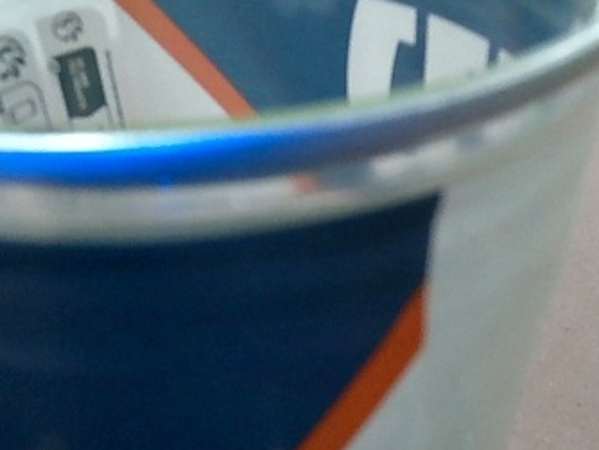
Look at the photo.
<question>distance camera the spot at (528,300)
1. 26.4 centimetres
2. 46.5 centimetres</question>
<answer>1</answer>
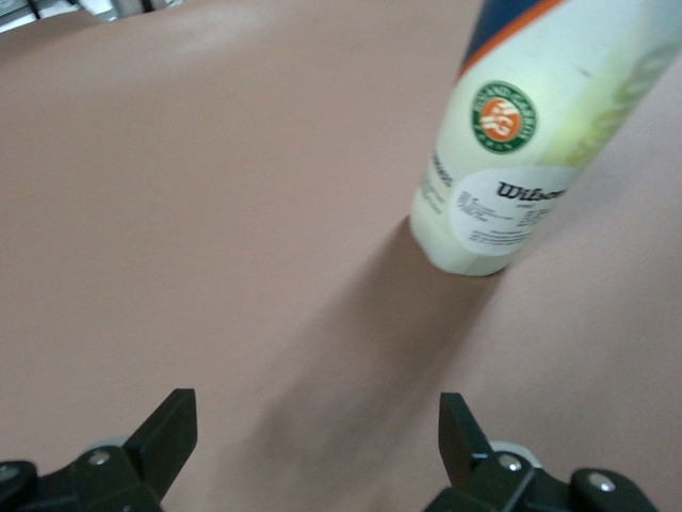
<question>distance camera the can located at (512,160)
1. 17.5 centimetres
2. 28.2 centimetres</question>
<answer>1</answer>
